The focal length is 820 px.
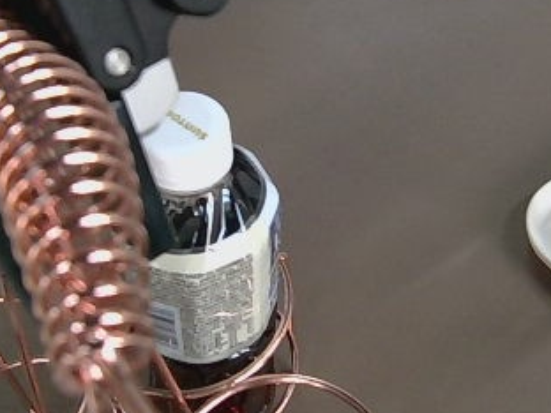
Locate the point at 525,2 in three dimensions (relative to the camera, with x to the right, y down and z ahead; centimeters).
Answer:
(17.4, -14.2, 56.4)

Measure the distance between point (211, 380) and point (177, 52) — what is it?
0.32m

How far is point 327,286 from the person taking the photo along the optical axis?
1.519 feet

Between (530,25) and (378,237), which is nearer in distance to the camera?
(378,237)

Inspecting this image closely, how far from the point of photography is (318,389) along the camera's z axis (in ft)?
1.41

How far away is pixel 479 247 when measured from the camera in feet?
1.51

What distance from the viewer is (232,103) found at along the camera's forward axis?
55.4 centimetres

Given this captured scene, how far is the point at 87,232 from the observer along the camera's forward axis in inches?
4.46

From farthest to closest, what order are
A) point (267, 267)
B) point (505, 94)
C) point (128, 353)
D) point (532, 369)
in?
point (505, 94) > point (532, 369) > point (267, 267) > point (128, 353)

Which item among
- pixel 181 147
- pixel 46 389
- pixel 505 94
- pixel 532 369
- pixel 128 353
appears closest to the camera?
pixel 128 353

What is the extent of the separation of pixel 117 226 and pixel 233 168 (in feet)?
0.54

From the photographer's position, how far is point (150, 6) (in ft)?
0.46

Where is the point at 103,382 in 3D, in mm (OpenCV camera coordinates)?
(-24, 24, 113)

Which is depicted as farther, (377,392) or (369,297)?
(369,297)

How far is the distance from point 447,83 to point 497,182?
0.277ft

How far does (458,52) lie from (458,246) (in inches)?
6.05

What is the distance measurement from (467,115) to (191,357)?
27.6 cm

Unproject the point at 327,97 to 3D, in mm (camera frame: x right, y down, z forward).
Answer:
(35, -73, 543)

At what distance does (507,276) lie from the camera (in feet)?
1.47

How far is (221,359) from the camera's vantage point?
32.6 cm

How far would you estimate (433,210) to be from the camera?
481 mm

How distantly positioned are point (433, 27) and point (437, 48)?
2.0cm

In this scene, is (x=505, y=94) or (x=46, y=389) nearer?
(x=46, y=389)
